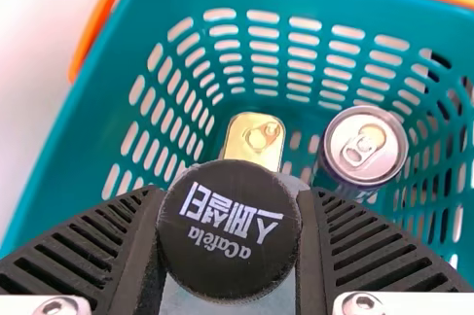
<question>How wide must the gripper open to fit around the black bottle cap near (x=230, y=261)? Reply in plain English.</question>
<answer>About 38 mm.</answer>
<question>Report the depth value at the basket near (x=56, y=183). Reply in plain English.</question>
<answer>The depth is 211 mm.</answer>
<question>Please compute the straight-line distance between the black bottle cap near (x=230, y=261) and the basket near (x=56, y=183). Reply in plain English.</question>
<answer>155 mm or so.</answer>
